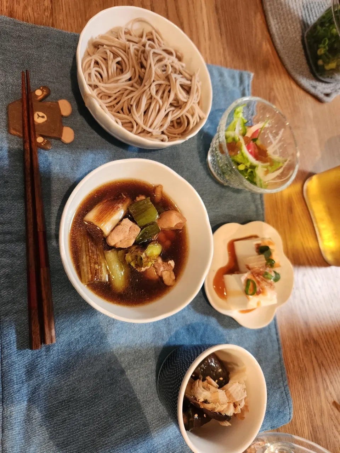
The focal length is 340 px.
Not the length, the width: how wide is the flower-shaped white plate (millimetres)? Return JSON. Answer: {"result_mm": 86}
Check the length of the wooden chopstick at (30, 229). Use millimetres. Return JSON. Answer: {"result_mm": 205}
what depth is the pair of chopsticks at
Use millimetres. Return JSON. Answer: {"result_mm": 255}
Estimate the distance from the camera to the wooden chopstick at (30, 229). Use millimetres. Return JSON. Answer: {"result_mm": 253}
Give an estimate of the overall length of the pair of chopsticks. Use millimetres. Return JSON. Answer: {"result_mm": 206}
